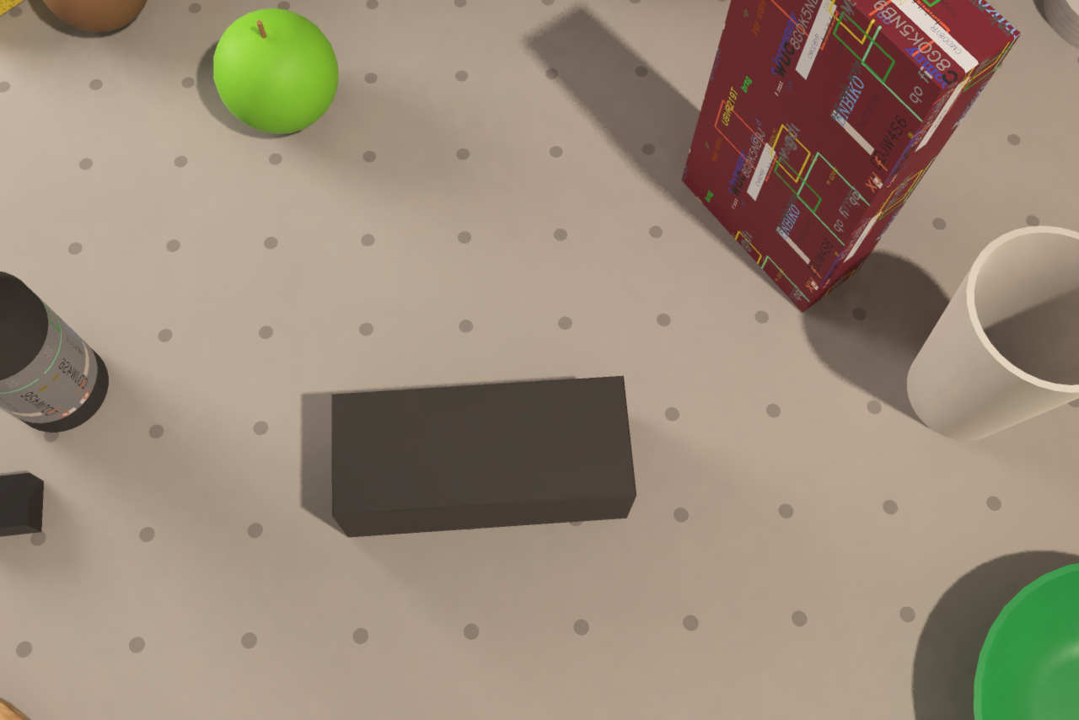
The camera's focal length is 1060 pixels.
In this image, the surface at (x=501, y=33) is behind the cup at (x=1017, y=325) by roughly 9.5 cm.
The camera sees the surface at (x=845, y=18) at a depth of 37.0 cm.
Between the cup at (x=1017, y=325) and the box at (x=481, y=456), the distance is 25.2 cm.
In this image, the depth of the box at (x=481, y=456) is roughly 44.8 cm.
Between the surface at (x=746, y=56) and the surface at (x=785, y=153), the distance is 4.6 cm.
